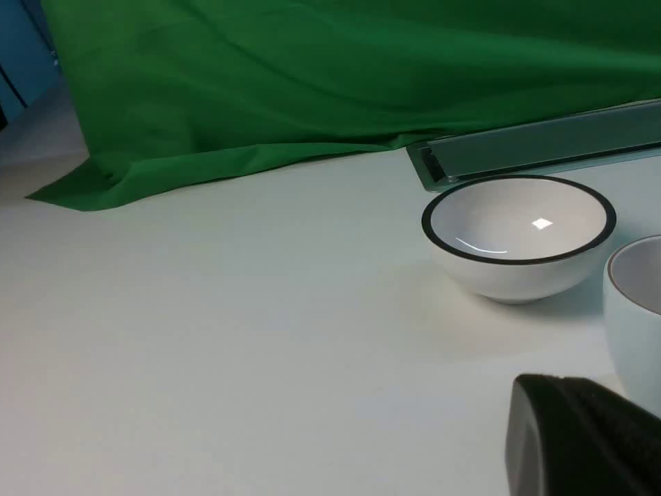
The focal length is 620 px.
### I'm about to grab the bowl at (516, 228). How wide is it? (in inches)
4

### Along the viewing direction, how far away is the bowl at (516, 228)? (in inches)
17

